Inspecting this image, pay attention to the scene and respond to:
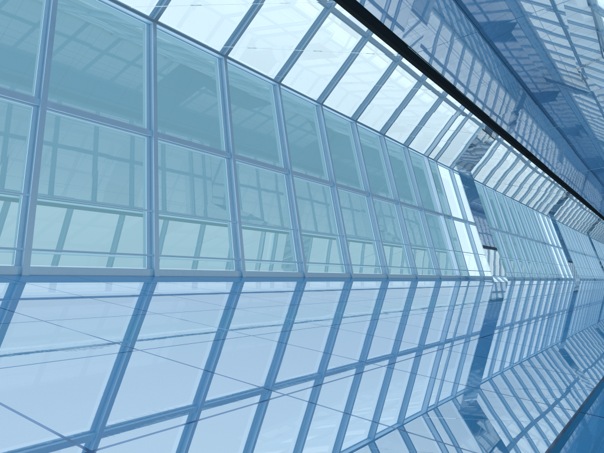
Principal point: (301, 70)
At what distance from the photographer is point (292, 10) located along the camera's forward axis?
7065mm

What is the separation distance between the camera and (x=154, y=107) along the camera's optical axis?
28.9ft

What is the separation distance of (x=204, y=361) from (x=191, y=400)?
673 mm

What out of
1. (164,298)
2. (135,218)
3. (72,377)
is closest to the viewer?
(72,377)

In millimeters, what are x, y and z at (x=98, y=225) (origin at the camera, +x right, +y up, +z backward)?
(-21326, -16192, -52259)

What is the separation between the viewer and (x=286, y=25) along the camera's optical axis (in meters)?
7.81

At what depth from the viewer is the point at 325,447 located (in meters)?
1.65

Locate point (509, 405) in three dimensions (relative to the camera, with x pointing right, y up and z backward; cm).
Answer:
(98, -157, -235)

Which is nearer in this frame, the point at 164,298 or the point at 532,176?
the point at 164,298

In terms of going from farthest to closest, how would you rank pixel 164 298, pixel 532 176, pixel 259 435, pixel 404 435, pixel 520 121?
pixel 532 176 > pixel 520 121 > pixel 164 298 > pixel 404 435 > pixel 259 435

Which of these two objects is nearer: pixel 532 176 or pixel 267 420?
pixel 267 420

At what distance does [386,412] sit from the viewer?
2085 millimetres

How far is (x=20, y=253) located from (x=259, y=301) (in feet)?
10.1

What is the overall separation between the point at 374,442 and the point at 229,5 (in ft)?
21.0

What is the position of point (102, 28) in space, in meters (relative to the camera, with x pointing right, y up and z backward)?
(-23.60, 5.08, -59.21)

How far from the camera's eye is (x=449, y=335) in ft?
14.3

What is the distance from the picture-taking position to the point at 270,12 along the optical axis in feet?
24.2

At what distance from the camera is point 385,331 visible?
4213mm

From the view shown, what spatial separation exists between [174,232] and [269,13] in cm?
4586

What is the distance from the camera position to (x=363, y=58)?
8.57 metres

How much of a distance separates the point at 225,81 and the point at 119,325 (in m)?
7.71

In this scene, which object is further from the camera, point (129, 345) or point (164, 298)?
point (164, 298)

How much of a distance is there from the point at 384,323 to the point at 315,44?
15.5ft
